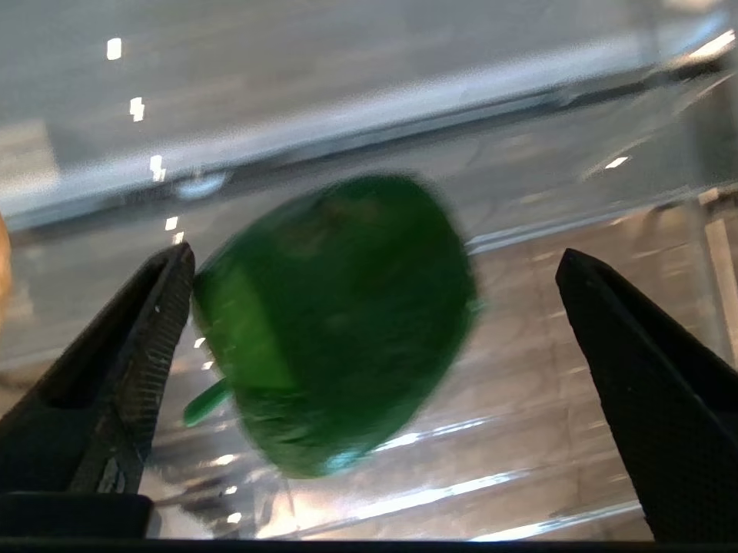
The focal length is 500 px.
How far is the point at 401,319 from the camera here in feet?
0.398

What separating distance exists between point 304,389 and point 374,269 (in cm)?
3.3

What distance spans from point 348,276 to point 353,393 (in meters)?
0.028

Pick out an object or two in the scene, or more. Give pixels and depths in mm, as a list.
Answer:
- bell pepper (337, 322): 118 mm

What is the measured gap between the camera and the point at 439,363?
0.122 metres

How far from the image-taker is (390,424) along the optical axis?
119 millimetres

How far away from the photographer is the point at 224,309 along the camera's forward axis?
0.394 ft

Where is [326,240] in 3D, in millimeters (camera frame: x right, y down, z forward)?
(-11, -9, 124)

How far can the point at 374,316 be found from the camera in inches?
4.72

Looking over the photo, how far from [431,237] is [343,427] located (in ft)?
0.169

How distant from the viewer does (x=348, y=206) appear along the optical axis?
0.129m

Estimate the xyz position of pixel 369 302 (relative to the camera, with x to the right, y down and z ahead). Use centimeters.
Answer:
(0.0, 0.6, 12.0)

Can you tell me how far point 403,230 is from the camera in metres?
0.127

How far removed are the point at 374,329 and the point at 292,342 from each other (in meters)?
0.020

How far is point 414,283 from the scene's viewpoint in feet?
0.407
